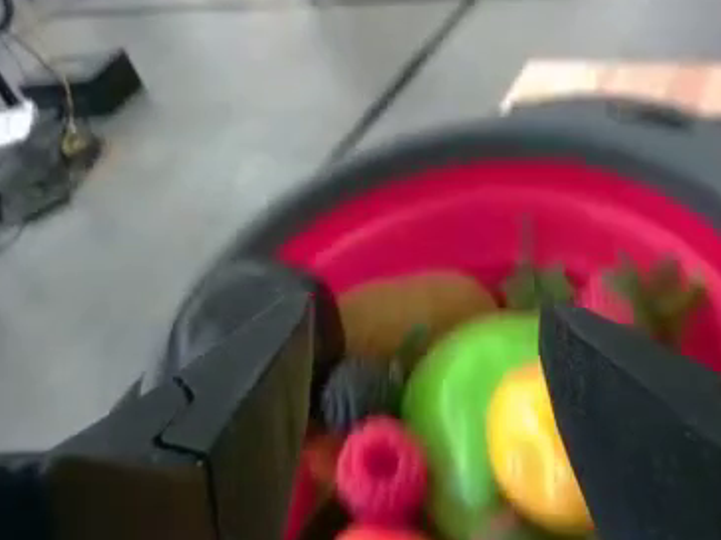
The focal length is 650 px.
How far in the gripper's pointing direction does the green apple at column 467, row 394 lie beyond the fingertips? Use a full sentence.

To be level with the green apple at column 467, row 394, the gripper must still advance 4.4 cm.

Going by the picture from the wrist, should the gripper shift up or shift down to point at the green apple at column 467, row 394? Use a full sentence.

In the wrist camera image, pointing straight at the green apple at column 467, row 394 requires the gripper to move down.

Based on this wrist cam shot, is the green apple at column 467, row 394 left of where the TCP is now? (Y/N)

N

